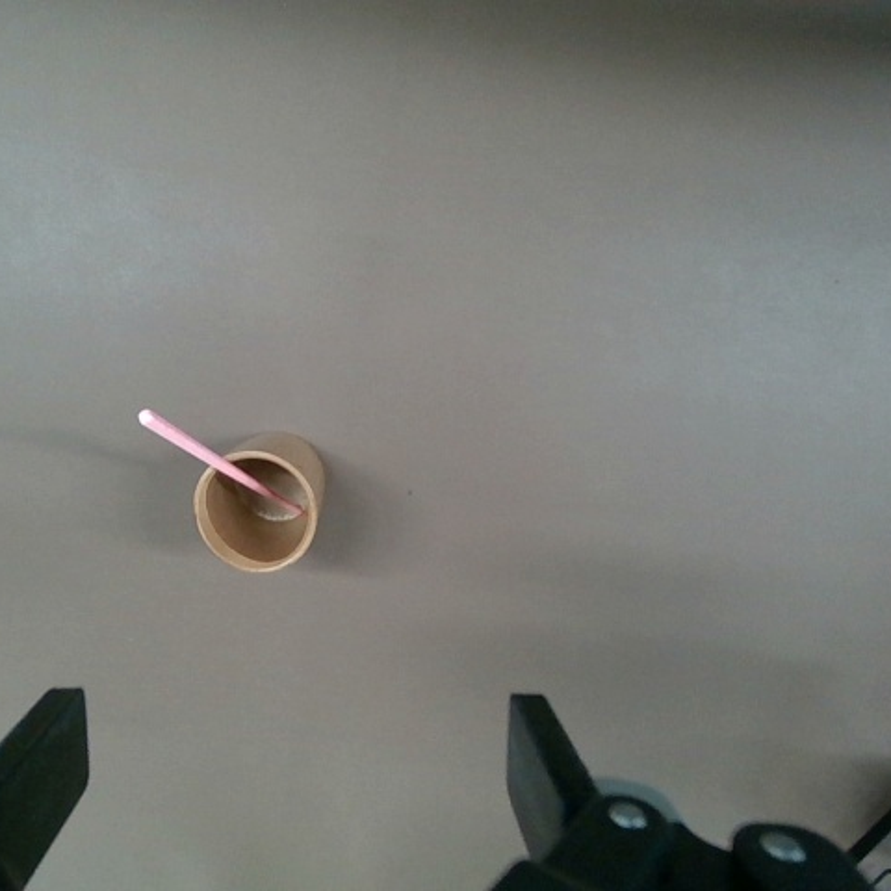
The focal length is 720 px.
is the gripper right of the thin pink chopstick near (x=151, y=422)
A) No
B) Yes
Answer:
B
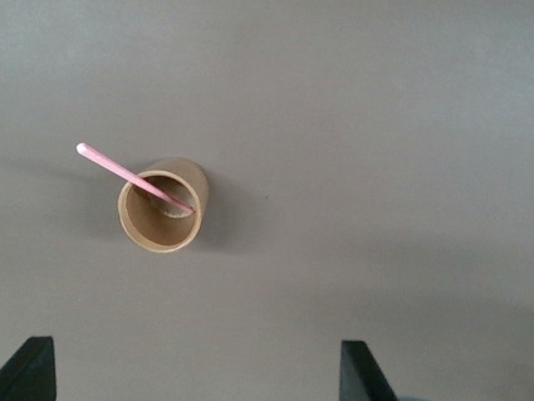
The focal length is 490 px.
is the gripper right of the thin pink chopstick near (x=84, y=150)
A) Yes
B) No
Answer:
A
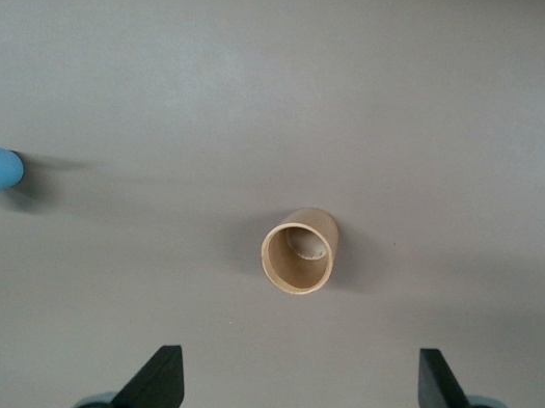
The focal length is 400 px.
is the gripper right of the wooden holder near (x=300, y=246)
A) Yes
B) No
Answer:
A
